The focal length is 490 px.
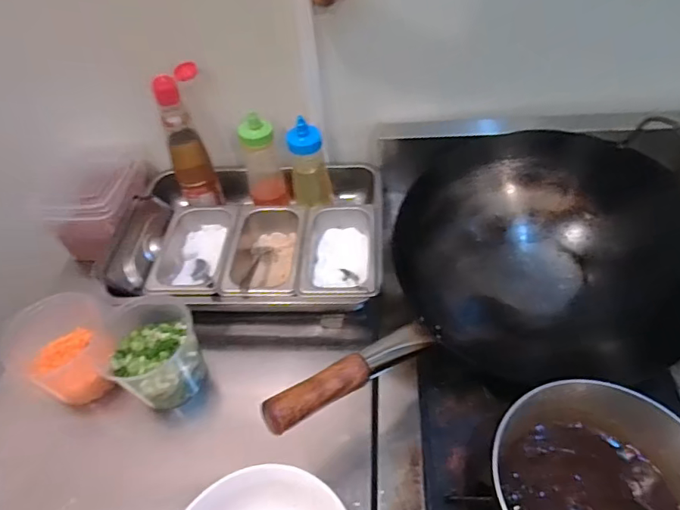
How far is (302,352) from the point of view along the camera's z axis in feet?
2.20

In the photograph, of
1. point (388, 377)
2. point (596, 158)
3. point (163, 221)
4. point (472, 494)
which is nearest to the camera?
point (472, 494)

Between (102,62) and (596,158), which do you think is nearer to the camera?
(596,158)

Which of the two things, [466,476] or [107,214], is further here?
[107,214]

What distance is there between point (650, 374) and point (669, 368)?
2.5 cm

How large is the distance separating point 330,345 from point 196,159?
0.34 meters

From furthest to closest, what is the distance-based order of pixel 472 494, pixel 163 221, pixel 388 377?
1. pixel 163 221
2. pixel 388 377
3. pixel 472 494

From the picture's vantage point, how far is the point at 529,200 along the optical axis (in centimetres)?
71.6

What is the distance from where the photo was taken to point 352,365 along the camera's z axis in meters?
0.49

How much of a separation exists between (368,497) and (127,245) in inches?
18.19

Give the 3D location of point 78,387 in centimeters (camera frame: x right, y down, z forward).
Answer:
(-32.8, 16.6, 60.9)

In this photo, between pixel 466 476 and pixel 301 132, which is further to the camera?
pixel 301 132

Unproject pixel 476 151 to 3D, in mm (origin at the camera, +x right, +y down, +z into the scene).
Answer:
(205, -155, 729)

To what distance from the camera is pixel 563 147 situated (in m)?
0.69

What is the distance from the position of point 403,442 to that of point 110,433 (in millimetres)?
377

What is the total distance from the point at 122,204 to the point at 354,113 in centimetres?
38.0

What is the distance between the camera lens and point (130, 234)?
70.8 centimetres

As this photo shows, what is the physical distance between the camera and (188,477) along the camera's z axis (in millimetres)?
604

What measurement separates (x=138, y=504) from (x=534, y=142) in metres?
0.71

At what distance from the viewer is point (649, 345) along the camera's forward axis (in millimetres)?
592

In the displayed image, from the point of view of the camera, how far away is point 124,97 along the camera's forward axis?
819 mm

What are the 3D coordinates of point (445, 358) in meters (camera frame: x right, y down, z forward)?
(0.130, 0.128, 0.599)

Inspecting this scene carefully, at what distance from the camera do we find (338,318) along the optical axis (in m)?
0.67
